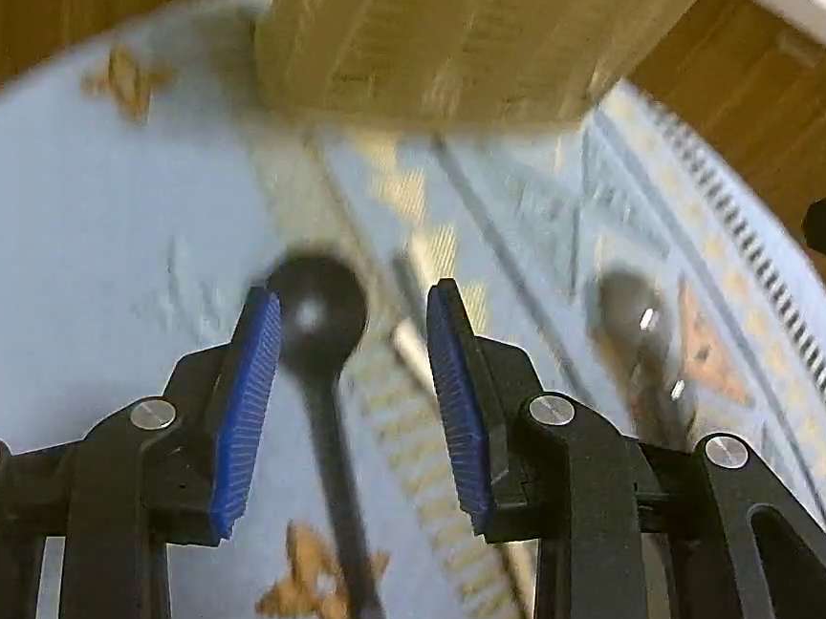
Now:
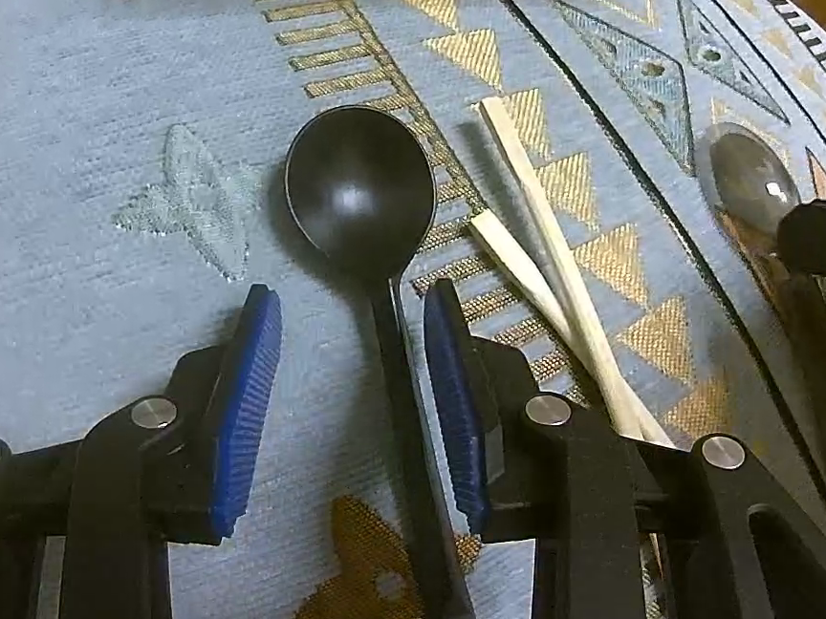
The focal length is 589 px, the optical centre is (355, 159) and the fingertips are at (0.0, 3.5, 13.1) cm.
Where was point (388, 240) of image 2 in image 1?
[333, 346]
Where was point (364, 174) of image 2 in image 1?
[319, 296]
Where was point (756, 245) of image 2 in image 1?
[623, 364]
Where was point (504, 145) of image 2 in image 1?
[423, 279]
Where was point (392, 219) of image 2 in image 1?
[337, 331]
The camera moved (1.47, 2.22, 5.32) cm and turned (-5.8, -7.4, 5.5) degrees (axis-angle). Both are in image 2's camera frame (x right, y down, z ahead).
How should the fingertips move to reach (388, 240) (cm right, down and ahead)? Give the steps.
Same point in image 1: (333, 346)
Lens distortion: too large to triangulate
Depth by eye ≈ 14.0 cm
Right of the camera = (x - centre x) × depth / focal length = (388 - 355) × 14.0 / 589 = 0.8 cm
Down from the camera = (y - centre y) × depth / focal length = (240 - 159) × 14.0 / 589 = 1.9 cm
From the fingertips = (right, down, depth) - fingertips = (0.8, 1.9, 14.0) - (0.0, 3.5, 13.1) = (0.8, -1.6, 0.9) cm
If I closed now, would that point be between the fingertips? maybe
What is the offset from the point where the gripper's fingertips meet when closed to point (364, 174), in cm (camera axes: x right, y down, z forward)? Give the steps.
Same point in image 1: (319, 296)
Lens distortion: small
Corrected for the turn = (319, 296) rotated by (5.8, 7.4, -5.5) degrees = (405, 234)
Disparity in y = 234 - 174 = 60 px
Pixels from centre = 234 - 159 = 75 px
Depth = (focal length × move down - pixels from centre × move ahead) / disparity = (589 × 2.22 - 75 × 5.32) / 60 = (1307.58 - 399) / 60 = 908.58 / 60 = 15.1 cm
Right of the camera = (x - centre x) × depth / focal length = (364 - 355) × 15.1 / 589 = 0.2 cm
Down from the camera = (y - centre y) × depth / focal length = (174 - 159) × 15.1 / 589 = 0.4 cm
From the fingertips = (right, down, depth) - fingertips = (0.2, 0.4, 15.1) - (0.0, 3.5, 13.1) = (0.2, -3.1, 2.0) cm
If I closed now, would that point be between the fingertips? no
